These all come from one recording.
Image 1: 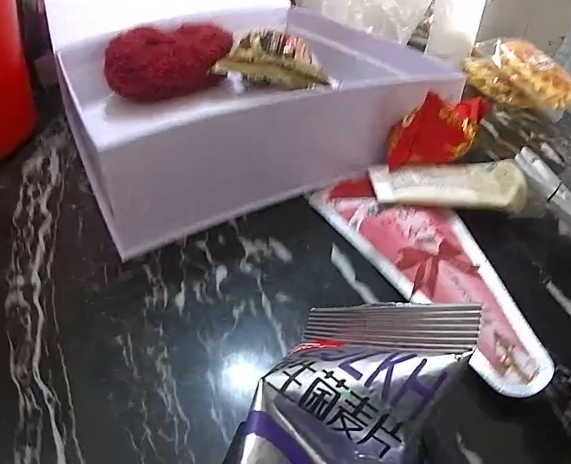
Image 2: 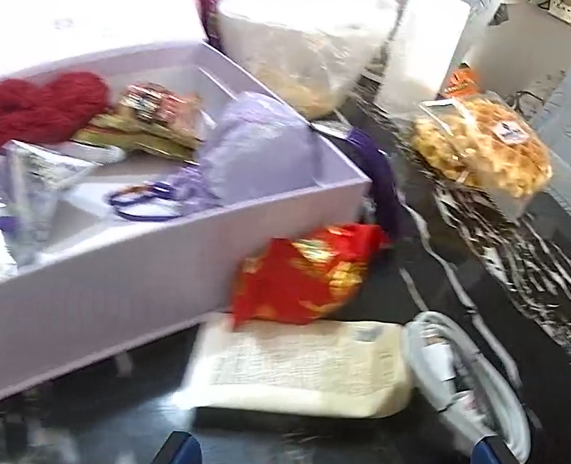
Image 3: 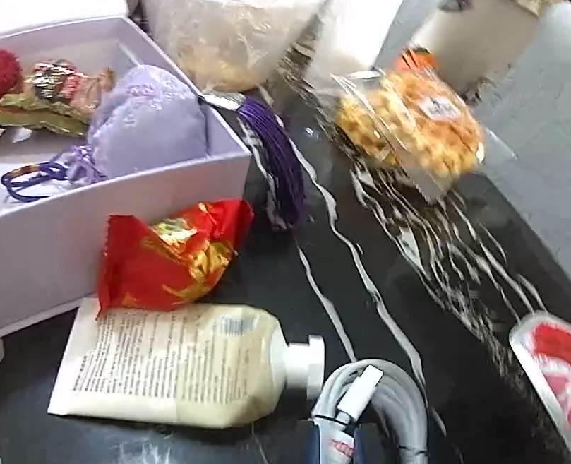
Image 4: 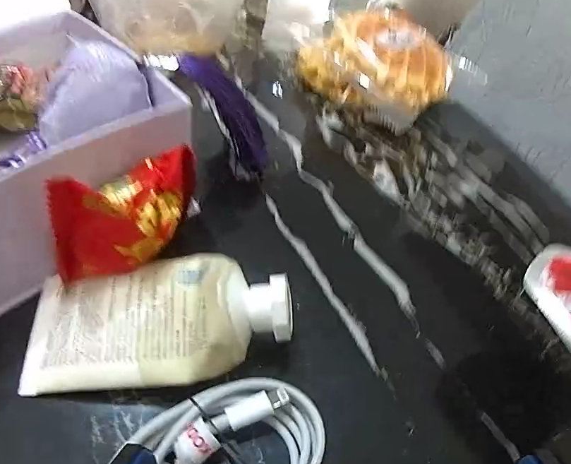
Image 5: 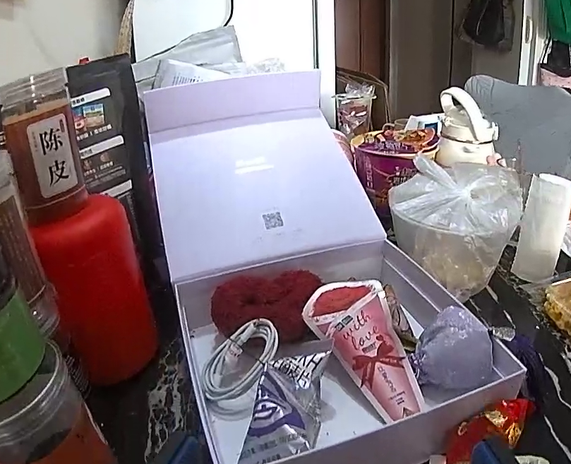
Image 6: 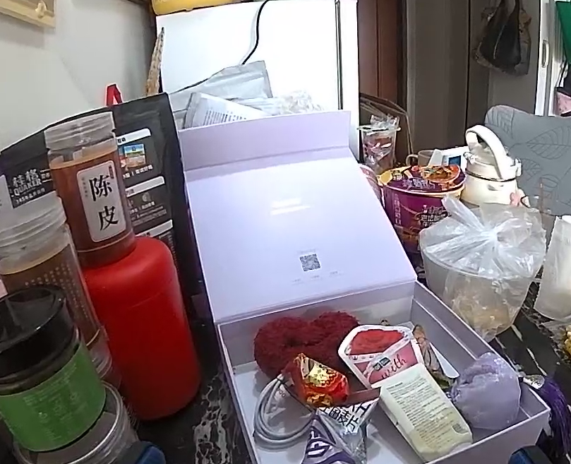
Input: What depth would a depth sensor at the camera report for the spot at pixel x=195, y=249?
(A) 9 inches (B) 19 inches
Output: (B) 19 inches
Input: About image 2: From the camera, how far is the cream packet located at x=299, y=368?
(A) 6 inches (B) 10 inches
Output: (A) 6 inches
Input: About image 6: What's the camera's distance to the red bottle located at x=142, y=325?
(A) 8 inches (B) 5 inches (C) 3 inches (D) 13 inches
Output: (D) 13 inches
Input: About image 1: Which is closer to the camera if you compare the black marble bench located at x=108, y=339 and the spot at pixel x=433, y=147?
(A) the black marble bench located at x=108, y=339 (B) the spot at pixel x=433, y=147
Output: (A) the black marble bench located at x=108, y=339
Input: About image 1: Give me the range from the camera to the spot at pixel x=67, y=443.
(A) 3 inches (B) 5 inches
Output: (B) 5 inches
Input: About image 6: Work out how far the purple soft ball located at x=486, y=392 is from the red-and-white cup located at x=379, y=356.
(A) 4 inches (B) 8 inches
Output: (A) 4 inches
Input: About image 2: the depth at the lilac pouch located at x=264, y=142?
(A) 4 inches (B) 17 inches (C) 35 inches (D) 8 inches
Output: (D) 8 inches
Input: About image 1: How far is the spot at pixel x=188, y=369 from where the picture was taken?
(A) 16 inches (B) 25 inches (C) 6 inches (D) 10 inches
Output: (C) 6 inches
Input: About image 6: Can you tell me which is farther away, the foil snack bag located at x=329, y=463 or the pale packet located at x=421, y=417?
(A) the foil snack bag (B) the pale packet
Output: (B) the pale packet
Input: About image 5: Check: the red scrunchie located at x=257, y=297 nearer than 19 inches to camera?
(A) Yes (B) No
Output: (A) Yes
